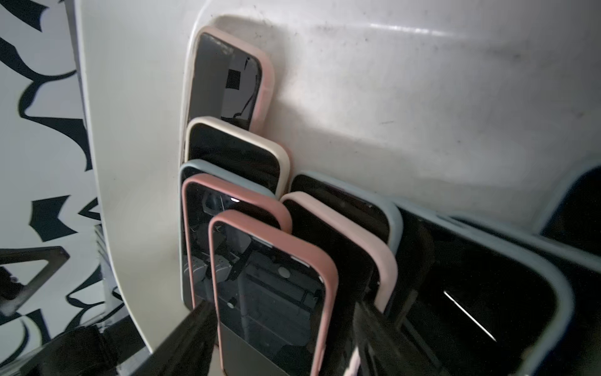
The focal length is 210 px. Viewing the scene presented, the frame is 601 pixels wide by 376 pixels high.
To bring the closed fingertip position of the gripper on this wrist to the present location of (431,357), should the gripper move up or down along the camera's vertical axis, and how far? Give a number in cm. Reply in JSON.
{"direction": "down", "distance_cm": 2.1}

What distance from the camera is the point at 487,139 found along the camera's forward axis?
0.09 metres

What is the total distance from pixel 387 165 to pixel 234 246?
0.09 metres

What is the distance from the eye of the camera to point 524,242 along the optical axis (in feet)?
0.27

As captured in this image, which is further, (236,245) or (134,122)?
(134,122)

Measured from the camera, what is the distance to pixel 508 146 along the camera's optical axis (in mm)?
85

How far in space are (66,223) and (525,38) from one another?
30.49 inches

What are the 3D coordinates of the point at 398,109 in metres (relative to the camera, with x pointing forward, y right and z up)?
(0.104, 0.051, 0.036)

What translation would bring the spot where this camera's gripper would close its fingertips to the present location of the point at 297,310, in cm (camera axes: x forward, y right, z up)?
(0.7, 0.1, -0.4)

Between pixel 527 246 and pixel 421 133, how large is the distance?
58mm

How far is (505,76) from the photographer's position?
0.08 meters

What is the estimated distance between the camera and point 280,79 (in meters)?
0.14

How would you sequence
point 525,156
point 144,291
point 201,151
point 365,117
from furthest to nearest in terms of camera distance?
point 144,291
point 201,151
point 365,117
point 525,156

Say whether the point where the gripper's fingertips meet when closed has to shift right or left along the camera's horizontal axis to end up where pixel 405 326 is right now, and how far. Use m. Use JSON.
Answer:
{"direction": "right", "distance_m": 0.053}

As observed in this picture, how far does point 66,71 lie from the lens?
0.43m

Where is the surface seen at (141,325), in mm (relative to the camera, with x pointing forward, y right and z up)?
(190, -139, -115)

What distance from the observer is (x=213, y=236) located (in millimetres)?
117

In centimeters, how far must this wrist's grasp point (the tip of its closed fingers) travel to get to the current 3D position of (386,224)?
5.4

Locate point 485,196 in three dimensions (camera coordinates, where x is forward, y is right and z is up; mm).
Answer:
(93, 85, -3)

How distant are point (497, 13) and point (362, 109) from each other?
0.184 feet

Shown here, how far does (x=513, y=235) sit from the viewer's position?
0.275 feet

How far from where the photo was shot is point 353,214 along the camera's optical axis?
10.4cm

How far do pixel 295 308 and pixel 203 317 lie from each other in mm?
42

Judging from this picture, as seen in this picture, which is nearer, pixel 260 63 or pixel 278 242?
pixel 278 242

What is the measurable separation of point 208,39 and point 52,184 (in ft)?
1.95

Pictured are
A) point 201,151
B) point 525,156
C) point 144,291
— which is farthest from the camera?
point 144,291

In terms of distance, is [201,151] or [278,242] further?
[201,151]
